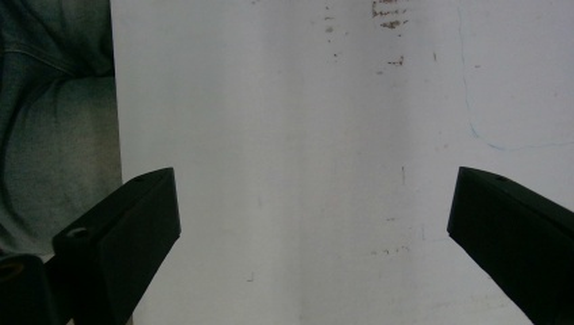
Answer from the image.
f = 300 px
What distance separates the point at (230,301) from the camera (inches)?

Approximately 9.6in.

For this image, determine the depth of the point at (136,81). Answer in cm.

It's about 24.8cm away.

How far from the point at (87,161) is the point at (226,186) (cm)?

Straight line: 18.1cm.

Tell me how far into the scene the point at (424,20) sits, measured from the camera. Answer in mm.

It's about 256mm away.

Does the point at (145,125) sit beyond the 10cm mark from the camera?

yep

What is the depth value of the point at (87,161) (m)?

Roughly 0.317m from the viewpoint.

